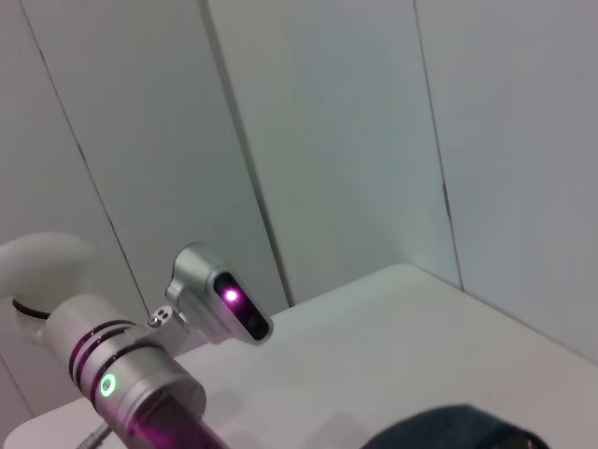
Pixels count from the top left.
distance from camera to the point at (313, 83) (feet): 2.9
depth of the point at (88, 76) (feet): 4.1
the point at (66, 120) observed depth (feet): 4.1
